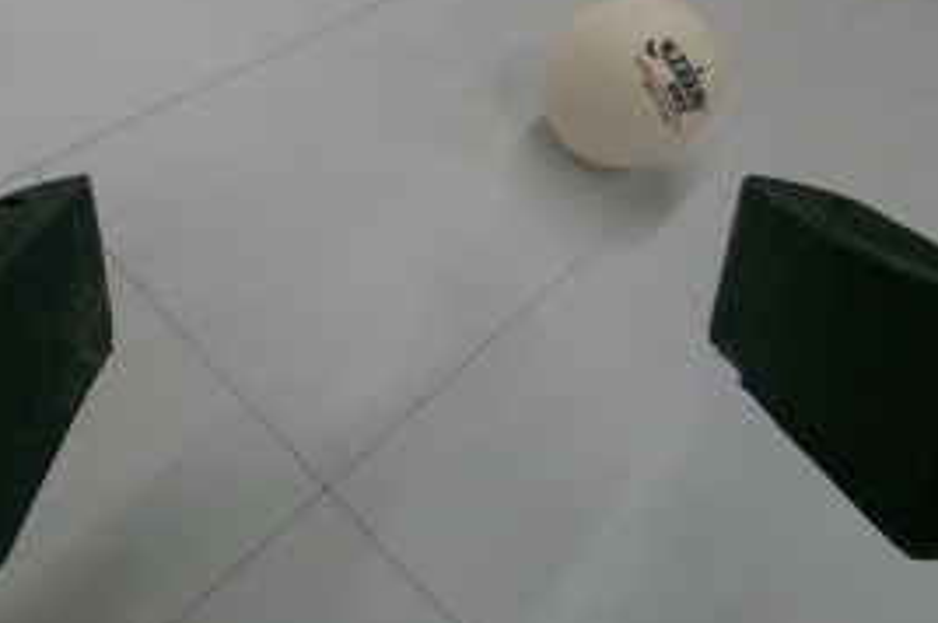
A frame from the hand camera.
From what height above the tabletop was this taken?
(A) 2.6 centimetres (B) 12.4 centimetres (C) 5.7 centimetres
(B) 12.4 centimetres
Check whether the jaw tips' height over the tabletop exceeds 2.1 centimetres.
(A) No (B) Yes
(B) Yes
